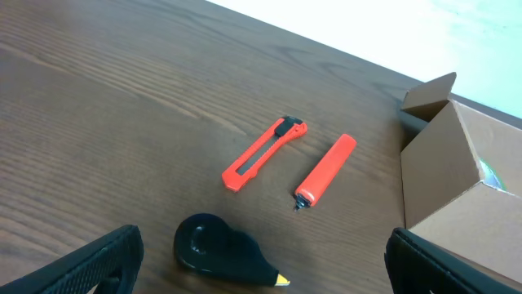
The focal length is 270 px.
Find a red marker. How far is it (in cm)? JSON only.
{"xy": [314, 184], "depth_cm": 25.7}
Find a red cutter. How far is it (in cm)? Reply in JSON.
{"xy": [289, 127], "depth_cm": 32.6}
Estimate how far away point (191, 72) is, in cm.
37.3
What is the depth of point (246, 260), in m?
0.21
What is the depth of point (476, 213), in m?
0.23
